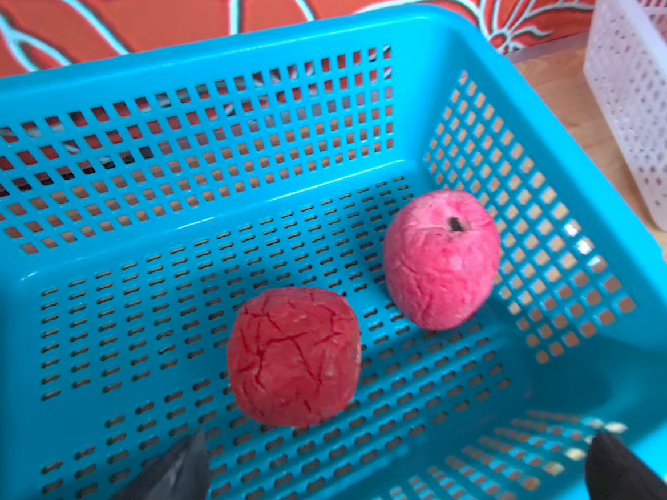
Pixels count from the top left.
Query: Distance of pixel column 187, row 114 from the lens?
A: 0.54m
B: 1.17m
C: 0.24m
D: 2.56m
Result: C
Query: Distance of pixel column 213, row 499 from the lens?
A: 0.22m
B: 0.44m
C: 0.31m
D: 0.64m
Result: A
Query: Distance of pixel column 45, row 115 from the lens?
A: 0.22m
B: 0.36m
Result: A
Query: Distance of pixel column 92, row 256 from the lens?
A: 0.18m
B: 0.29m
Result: B
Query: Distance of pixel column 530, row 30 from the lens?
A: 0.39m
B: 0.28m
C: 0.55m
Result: A
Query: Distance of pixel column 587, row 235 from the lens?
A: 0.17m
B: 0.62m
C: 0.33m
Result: A
